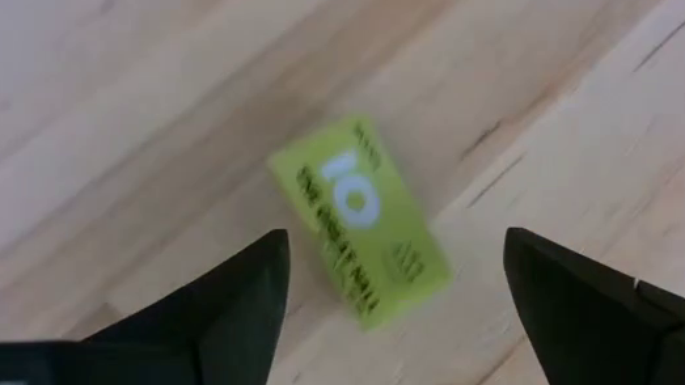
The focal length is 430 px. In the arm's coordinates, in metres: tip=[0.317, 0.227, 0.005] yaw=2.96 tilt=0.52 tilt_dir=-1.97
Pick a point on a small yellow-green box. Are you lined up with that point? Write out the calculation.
Small yellow-green box: pixel (359, 221)
Where the gripper would land: (405, 253)
Gap right in the picture: about -0.013 m
Gap up in the picture: about 0.009 m
Picture right, in the arm's axes = (cos(yaw), sin(yaw)) = (cos(2.96), sin(2.96)) = (-0.984, 0.181)
Picture up, in the arm's axes = (-sin(yaw), cos(yaw)) = (-0.181, -0.984)
Move = gap right * picture right + gap up * picture up = -0.013 * (-0.984, 0.181) + 0.009 * (-0.181, -0.984) = (0.011, -0.011) m
New position = tip + move = (0.317, 0.227) + (0.011, -0.011) = (0.328, 0.216) m
Distance to move = sqrt(0.011^2 + (-0.011)^2) = 0.016 m
Lined up (within 0.02 m)? 0.016 < 0.02, so yes
